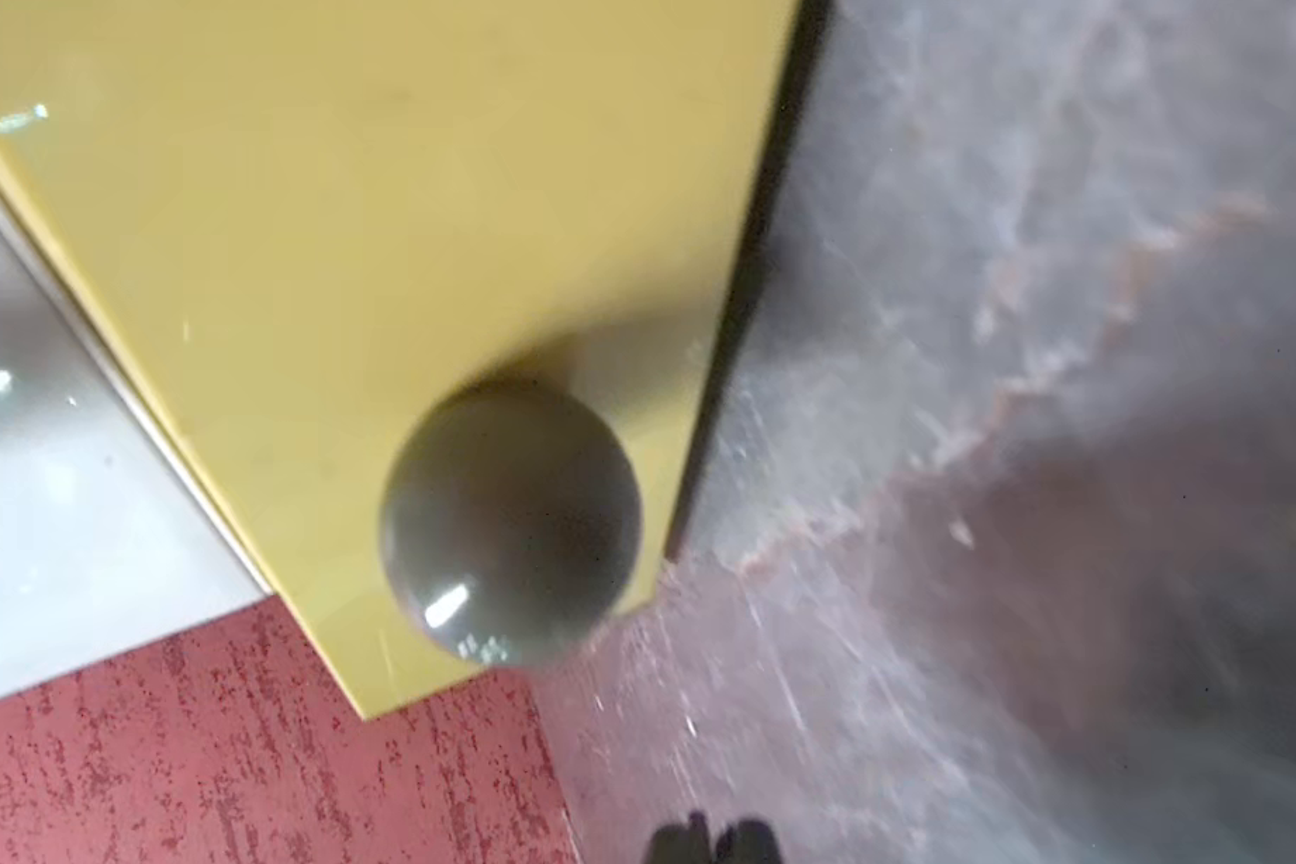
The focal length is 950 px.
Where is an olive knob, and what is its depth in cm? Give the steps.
Pixel: (512, 490)
Edges: (394, 463), (626, 585)
Size in the image = √((626 − 394)² + (585 − 463)²) = 262 px
True size ≈ 2.7 cm
Depth = focal length × true size / size in the image = 950 × 2.7 / 262 = 9.8 cm
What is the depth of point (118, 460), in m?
0.131
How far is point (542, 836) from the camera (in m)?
0.738
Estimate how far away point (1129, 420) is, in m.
0.068
